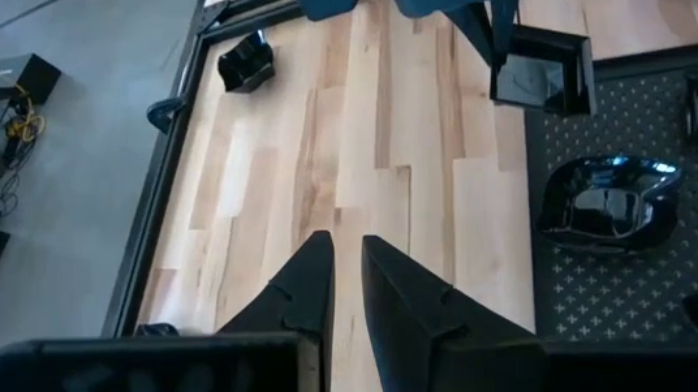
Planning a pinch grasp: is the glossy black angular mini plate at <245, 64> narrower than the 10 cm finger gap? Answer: Yes
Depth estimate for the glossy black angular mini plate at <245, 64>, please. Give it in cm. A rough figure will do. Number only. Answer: 62
